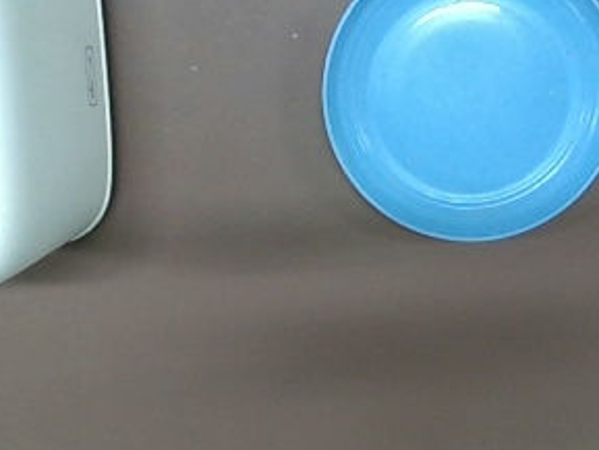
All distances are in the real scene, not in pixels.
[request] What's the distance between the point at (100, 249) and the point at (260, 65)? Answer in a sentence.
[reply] The real-world distance between the point at (100, 249) and the point at (260, 65) is approximately 17.7 centimetres.
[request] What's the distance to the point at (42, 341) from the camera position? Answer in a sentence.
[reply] The estimated depth of the point at (42, 341) from the camera is 61.7 centimetres.
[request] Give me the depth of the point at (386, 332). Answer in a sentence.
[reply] The depth of the point at (386, 332) is 58.9 centimetres.
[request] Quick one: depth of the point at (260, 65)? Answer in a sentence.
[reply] The camera depth at the point at (260, 65) is 55.2 centimetres.
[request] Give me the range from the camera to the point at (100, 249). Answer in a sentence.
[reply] The z-distance from the camera to the point at (100, 249) is 59.5 centimetres.
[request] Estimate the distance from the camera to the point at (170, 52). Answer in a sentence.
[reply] The estimated depth of the point at (170, 52) from the camera is 55.6 centimetres.
